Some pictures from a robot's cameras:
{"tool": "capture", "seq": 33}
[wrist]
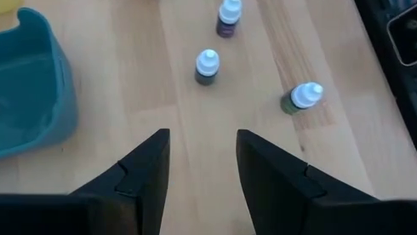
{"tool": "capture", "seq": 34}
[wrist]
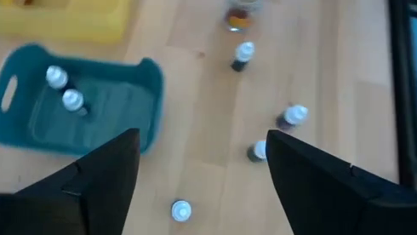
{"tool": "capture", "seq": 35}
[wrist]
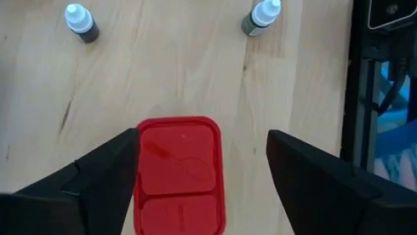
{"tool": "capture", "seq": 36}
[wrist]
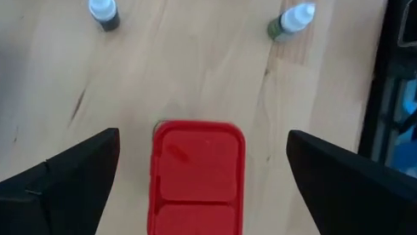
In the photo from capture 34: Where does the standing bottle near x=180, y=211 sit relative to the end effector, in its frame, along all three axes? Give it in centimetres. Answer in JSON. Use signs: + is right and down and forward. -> {"right_cm": -0.7, "down_cm": 12.4, "forward_cm": 9.3}
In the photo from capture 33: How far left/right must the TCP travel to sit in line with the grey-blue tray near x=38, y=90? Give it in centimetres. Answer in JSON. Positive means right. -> {"right_cm": -13.4}
